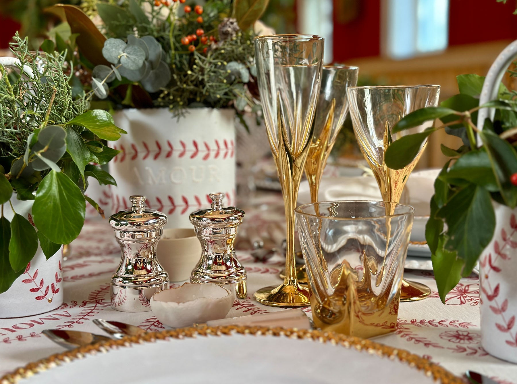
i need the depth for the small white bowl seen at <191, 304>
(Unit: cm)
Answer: ~66.4 centimeters.
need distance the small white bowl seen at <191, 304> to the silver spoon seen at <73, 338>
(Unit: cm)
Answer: ~9.8 centimeters.
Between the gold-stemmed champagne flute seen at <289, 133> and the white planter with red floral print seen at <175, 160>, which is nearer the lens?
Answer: The gold-stemmed champagne flute.
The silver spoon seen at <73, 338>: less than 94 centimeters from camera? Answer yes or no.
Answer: Yes.
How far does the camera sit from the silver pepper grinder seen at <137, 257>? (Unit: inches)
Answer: ~29.0 inches.
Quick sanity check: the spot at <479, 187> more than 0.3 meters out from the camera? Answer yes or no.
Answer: Yes.
